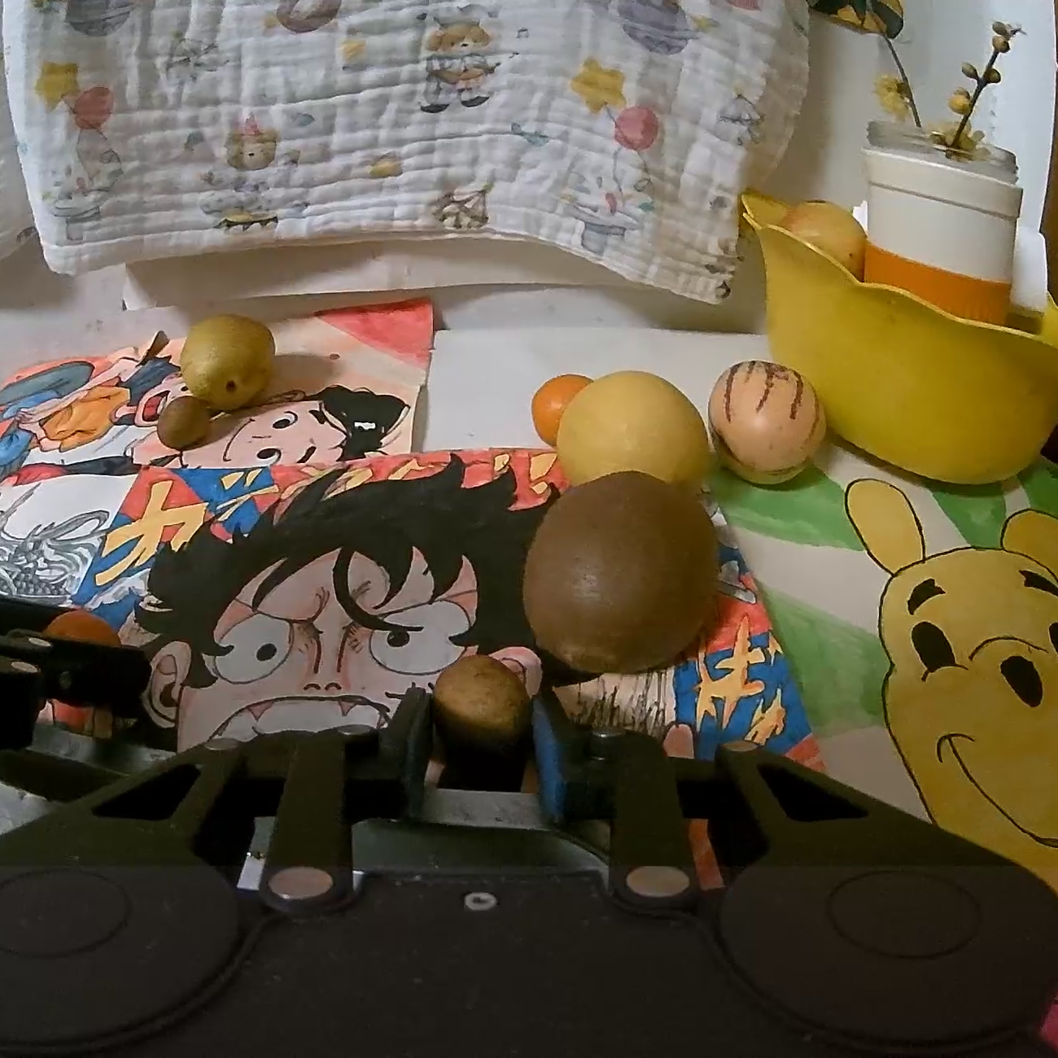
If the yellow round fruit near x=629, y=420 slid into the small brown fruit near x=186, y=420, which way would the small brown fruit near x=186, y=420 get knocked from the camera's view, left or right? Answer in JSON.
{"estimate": "left"}
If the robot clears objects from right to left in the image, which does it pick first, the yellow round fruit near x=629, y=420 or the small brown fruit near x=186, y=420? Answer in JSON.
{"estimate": "the yellow round fruit"}
